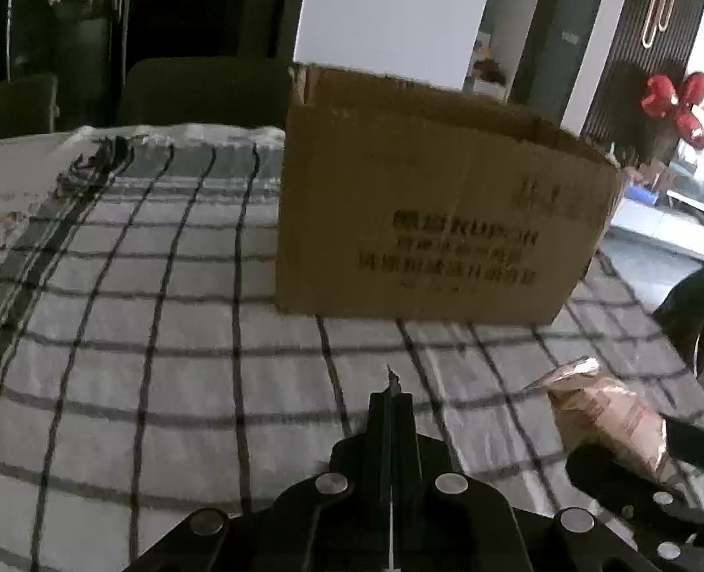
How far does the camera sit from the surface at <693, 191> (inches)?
I'd estimate 86.7in.
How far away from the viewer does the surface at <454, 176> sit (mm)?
Approximately 220mm.
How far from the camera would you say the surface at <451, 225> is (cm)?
The surface at <451, 225> sits about 24.2cm away.
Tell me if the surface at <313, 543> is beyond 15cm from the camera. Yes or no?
No.
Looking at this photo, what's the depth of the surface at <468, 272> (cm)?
Its depth is about 26.9cm.
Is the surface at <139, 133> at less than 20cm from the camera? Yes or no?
No.
